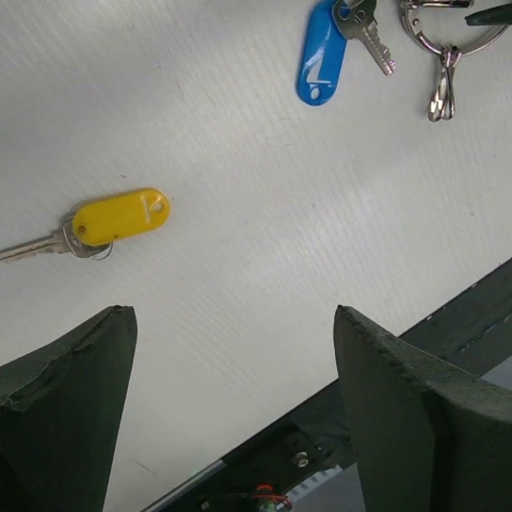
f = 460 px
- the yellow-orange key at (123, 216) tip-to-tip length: 4.9 centimetres.
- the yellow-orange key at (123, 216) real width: 2.1 centimetres.
